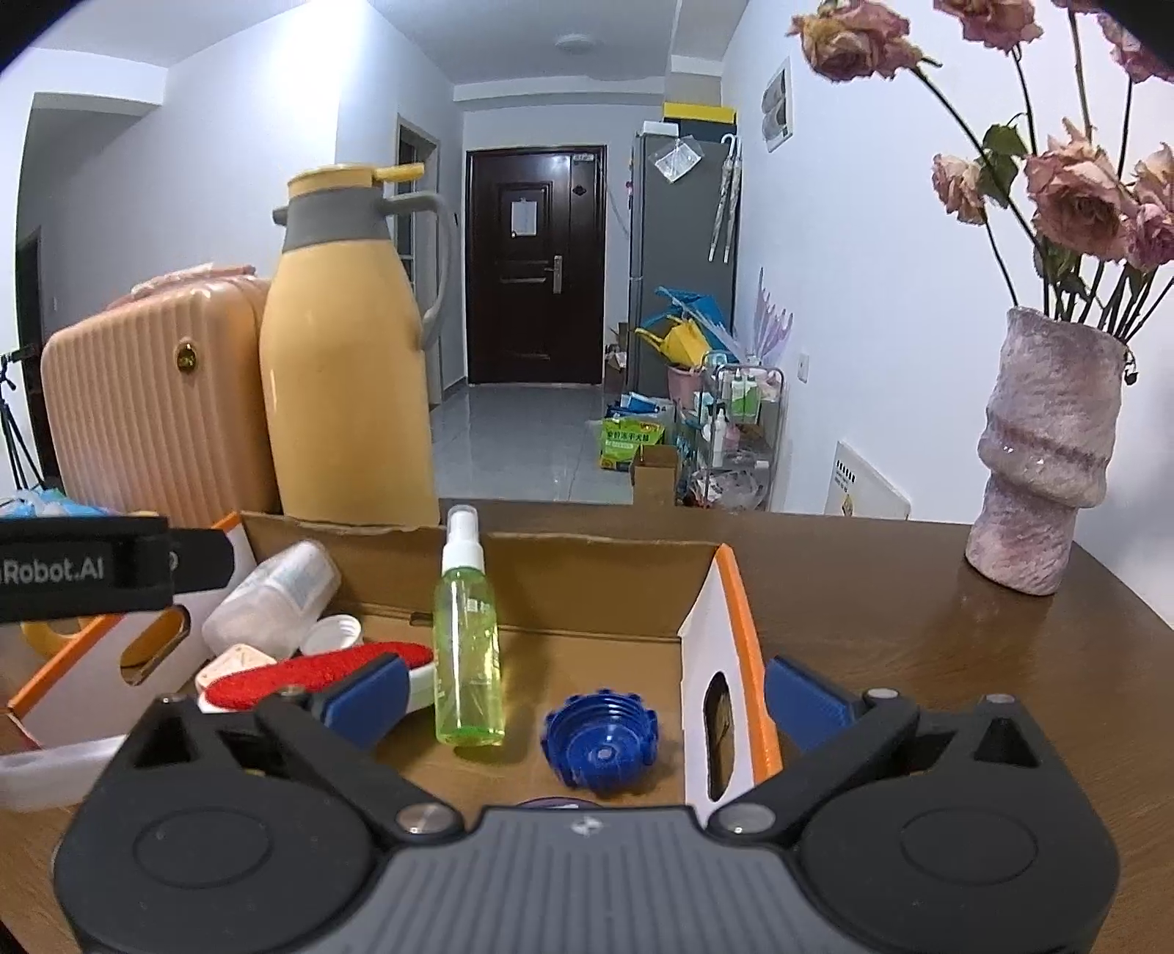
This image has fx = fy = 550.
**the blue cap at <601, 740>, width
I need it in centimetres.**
5.2 centimetres

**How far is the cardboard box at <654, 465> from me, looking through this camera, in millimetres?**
2100 millimetres

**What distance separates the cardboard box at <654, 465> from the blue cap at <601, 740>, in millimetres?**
1914 millimetres

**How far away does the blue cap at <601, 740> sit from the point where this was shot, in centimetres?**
23.3 centimetres

